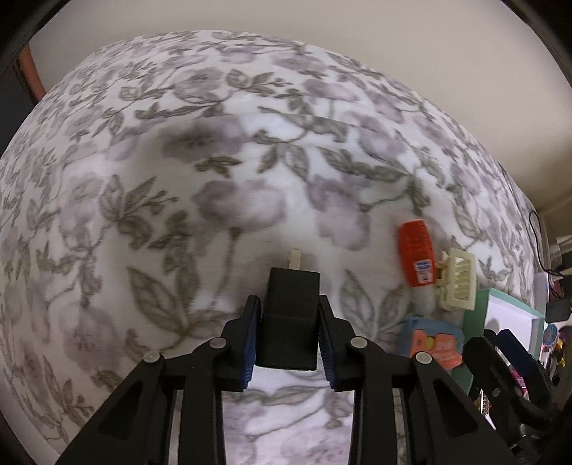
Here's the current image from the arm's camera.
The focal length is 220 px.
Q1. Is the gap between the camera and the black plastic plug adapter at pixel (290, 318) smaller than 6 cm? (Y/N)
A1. N

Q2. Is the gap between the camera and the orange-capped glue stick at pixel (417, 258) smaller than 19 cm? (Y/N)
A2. Y

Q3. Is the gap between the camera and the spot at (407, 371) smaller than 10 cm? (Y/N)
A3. Y

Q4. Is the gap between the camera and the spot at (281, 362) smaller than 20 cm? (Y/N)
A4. Y

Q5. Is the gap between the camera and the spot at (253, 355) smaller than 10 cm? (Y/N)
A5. Y

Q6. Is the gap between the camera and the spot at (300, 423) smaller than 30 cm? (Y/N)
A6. Y

